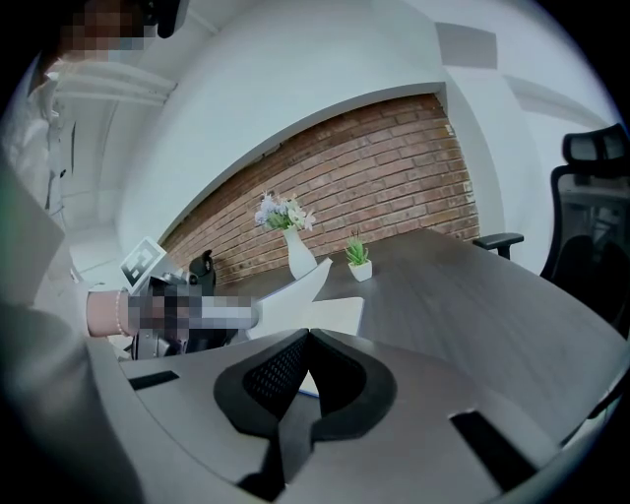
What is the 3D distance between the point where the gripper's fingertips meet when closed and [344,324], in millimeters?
179

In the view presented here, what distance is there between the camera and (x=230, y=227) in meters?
1.005

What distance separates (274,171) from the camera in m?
0.800

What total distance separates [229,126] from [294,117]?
0.432m

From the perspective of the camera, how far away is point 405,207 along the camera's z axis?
657 millimetres

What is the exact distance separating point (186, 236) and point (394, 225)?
5.675ft

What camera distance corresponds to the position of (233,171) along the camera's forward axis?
2.636 ft

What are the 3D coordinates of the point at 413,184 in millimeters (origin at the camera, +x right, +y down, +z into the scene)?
(511, -357, 614)

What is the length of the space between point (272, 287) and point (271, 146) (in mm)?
751

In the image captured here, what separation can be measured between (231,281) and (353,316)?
3.803 feet

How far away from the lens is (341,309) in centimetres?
30.6

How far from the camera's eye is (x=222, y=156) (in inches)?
28.41

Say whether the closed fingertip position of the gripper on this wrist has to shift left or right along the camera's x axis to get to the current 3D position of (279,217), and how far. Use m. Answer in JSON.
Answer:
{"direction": "left", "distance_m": 0.100}

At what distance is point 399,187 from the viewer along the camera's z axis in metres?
0.641

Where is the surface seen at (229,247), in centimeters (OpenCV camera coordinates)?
(-62.5, -6.6, 105.8)

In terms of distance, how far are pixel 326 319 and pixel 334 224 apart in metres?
0.593

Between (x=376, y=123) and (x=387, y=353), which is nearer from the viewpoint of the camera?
(x=387, y=353)

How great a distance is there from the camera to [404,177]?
62.0 cm

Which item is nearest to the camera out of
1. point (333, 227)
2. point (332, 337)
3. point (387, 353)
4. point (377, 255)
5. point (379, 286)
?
point (387, 353)

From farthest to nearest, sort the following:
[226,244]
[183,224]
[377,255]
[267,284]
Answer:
[183,224], [226,244], [267,284], [377,255]

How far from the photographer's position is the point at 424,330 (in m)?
0.172

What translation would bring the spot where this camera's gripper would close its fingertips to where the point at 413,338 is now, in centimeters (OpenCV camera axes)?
(15.1, 6.2, 6.3)

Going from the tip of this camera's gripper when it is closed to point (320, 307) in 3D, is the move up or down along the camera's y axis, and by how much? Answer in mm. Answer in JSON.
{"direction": "down", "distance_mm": 69}

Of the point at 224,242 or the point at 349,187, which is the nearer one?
the point at 349,187

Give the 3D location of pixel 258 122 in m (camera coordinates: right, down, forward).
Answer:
(-0.282, -0.712, 0.609)

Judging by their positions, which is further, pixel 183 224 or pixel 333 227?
pixel 183 224

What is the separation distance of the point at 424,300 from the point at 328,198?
2.207 ft
